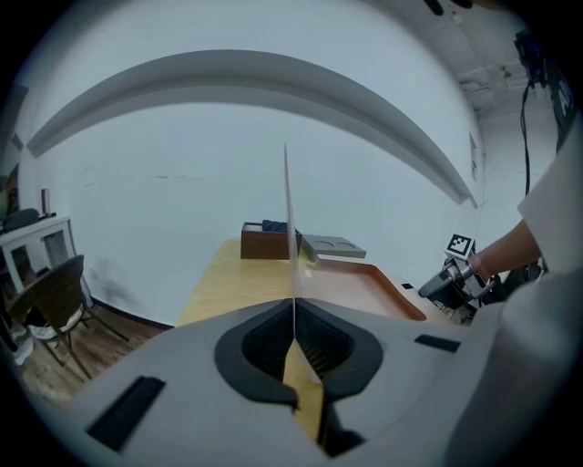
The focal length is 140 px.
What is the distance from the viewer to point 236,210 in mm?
557

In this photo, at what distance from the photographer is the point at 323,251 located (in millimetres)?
487

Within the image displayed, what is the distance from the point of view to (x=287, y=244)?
464mm

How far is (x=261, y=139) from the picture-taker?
497mm

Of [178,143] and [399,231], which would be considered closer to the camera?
[178,143]

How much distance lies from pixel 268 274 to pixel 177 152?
2.043 ft

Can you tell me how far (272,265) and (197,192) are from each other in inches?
17.40

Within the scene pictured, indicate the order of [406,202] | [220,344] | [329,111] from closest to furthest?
1. [220,344]
2. [329,111]
3. [406,202]

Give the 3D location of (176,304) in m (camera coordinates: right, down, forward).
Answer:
(-0.643, 0.395, 0.566)

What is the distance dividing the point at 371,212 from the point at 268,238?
59.9 centimetres

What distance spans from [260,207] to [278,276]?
32.3 centimetres

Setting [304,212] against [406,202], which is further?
[406,202]

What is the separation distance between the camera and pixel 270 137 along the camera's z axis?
0.501 meters

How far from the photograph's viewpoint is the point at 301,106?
48.1cm

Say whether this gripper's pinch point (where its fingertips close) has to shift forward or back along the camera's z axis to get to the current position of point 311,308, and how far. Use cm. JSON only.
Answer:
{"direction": "back", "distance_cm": 2.1}

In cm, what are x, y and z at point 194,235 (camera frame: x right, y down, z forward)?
(-44.6, 1.6, 54.1)

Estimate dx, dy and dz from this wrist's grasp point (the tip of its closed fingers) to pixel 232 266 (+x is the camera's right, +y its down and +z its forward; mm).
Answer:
(-191, 51, 277)

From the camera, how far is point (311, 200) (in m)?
0.617

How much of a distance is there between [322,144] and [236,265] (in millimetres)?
609

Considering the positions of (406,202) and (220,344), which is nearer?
(220,344)

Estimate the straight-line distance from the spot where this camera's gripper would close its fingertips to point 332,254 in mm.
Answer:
413

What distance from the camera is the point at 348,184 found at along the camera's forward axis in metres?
0.635

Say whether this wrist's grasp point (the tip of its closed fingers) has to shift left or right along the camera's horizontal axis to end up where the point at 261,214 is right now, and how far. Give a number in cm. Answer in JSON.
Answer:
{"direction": "left", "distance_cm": 14.5}

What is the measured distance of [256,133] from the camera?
0.485m

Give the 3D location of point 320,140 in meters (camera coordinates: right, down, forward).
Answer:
(0.120, -0.412, 0.546)

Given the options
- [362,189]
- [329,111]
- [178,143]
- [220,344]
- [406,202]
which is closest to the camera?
[220,344]

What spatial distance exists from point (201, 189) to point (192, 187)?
0.043 meters
